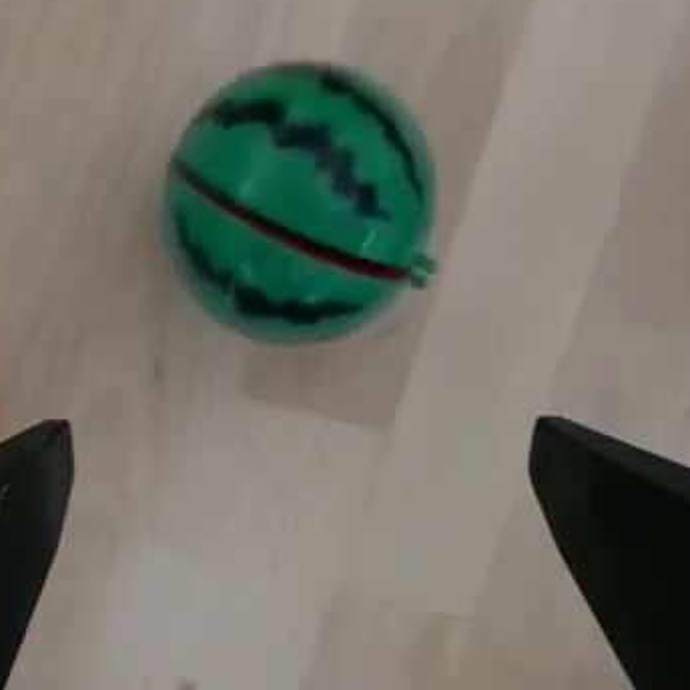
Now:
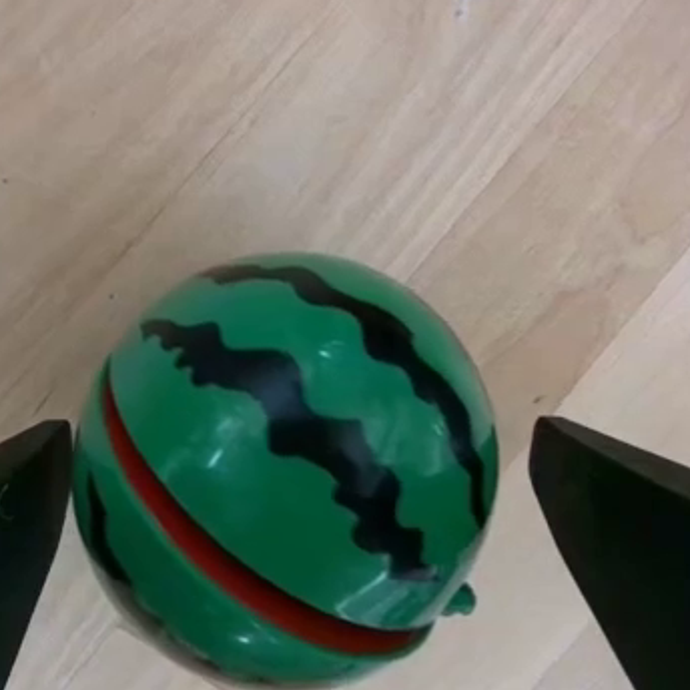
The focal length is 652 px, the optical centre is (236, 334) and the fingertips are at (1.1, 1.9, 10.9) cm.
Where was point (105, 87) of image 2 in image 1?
[81, 39]
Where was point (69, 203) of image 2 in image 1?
[91, 117]
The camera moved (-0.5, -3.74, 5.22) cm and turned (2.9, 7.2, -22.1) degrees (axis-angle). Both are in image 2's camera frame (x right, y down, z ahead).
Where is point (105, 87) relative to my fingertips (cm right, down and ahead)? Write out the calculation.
Same point in image 1: (81, 39)
Lens distortion: small
With the camera's turn undone = (81, 39) rotated by (-2.9, -7.2, 22.1) degrees = (117, 18)
Disparity in y = 18 - 87 = -69 px
Pixels from centre = 18 - 334 = -316 px
Depth = (focal length · move down - pixels from centre · move ahead) / disparity = (652 · (-3.74) - (-316) · 5.22) / (-69) = (-2438.48 - (-1649.52)) / (-69) = -788.96 / (-69) = 11.4 cm
Right of the camera = (x - centre x) · depth / focal length = (105 - 236) · 11.4 / 652 = -2.3 cm
Down from the camera = (y - centre y) · depth / focal length = (87 - 334) · 11.4 / 652 = -4.3 cm
From the fingertips = (right, down, depth) - fingertips = (-2.3, -4.3, 11.4) - (1.1, 1.9, 10.9) = (-3.4, -6.2, 0.5) cm
If I closed now, would that point be between the fingertips? no
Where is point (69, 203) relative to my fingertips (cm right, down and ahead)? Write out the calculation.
Same point in image 1: (91, 117)
Lens distortion: small
With the camera's turn undone = (91, 117) rotated by (-2.9, -7.2, 22.1) degrees = (96, 93)
Disparity in y = 93 - 203 = -110 px
Pixels from centre = 93 - 334 = -241 px
Depth = (focal length · move down - pixels from centre · move ahead) / disparity = (652 · (-3.74) - (-241) · 5.22) / (-110) = (-2438.48 - (-1258.02)) / (-110) = -1180.46 / (-110) = 10.7 cm
Right of the camera = (x - centre x) · depth / focal length = (69 - 236) · 10.7 / 652 = -2.7 cm
Down from the camera = (y - centre y) · depth / focal length = (203 - 334) · 10.7 / 652 = -2.1 cm
From the fingertips = (right, down, depth) - fingertips = (-2.7, -2.1, 10.7) - (1.1, 1.9, 10.9) = (-3.8, -4.0, -0.2) cm
If I closed now, would that point be between the fingertips? no
